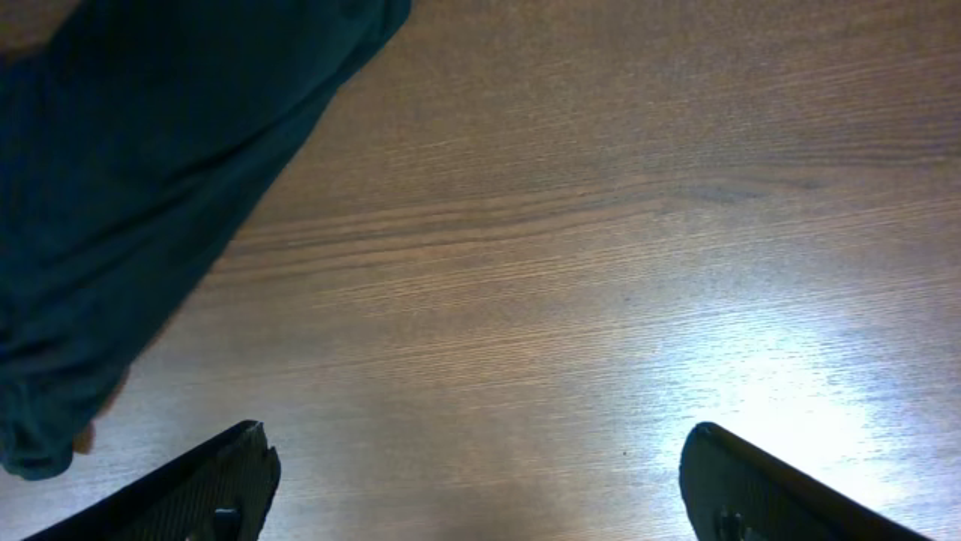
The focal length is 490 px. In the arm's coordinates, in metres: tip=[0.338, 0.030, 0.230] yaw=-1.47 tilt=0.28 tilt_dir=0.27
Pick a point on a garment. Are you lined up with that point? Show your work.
Garment: at (161, 110)
Where the gripper would land: (495, 267)
Error right in the picture ≈ -0.225 m
Error up in the picture ≈ 0.105 m
Picture right, in the arm's axes = (cos(yaw), sin(yaw)) = (cos(-1.47), sin(-1.47)) = (0.101, -0.995)
Picture up, in the arm's axes = (-sin(yaw), cos(yaw)) = (0.995, 0.101)
Move = error right · picture right + error up · picture up = -0.225 · (0.101, -0.995) + 0.105 · (0.995, 0.101) = (0.082, 0.234) m
Target = tip + move = (0.338, 0.030) + (0.082, 0.234) = (0.420, 0.264) m
Length of the move = √(0.082² + 0.234²) = 0.248 m
Lined up (within 0.02 m)? 0.248 ≥ 0.02, so no
